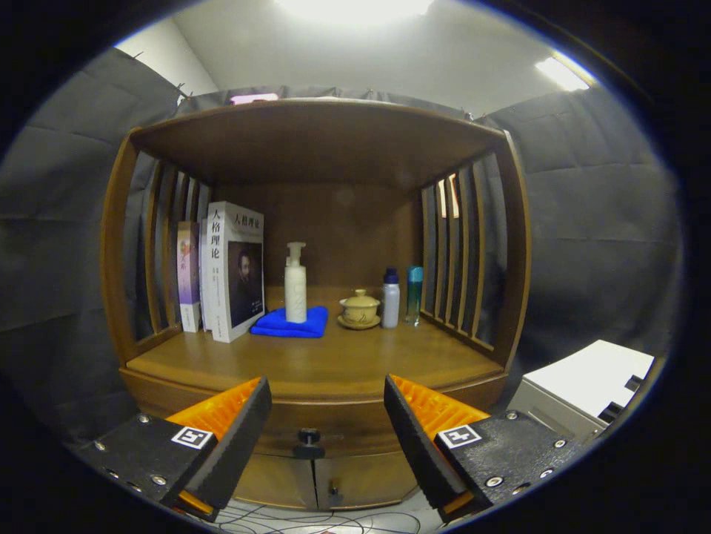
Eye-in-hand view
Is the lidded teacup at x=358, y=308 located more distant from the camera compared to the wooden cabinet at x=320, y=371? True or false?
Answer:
True.
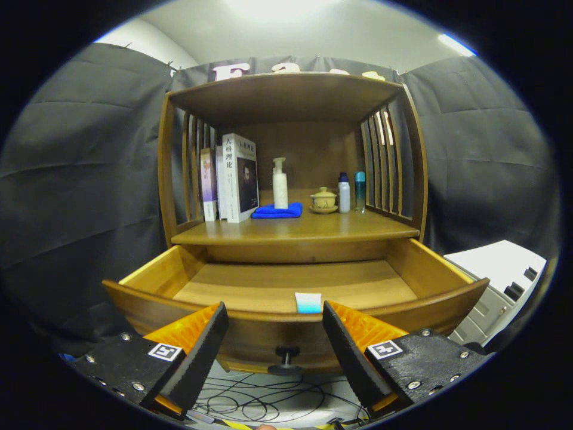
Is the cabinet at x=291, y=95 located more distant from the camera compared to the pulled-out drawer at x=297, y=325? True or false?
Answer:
True.
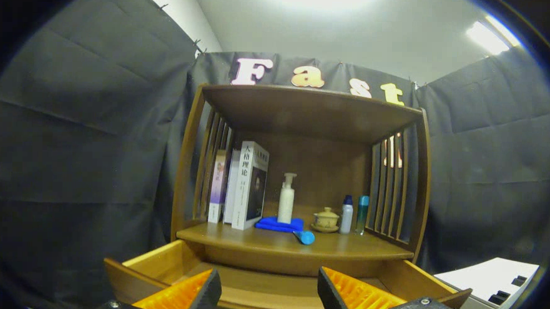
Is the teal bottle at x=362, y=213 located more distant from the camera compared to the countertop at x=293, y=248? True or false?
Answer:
True.
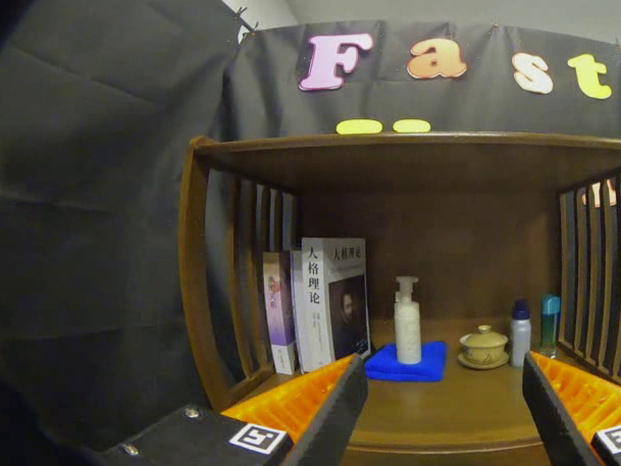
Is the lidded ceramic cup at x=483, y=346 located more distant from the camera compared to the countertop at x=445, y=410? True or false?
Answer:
True.
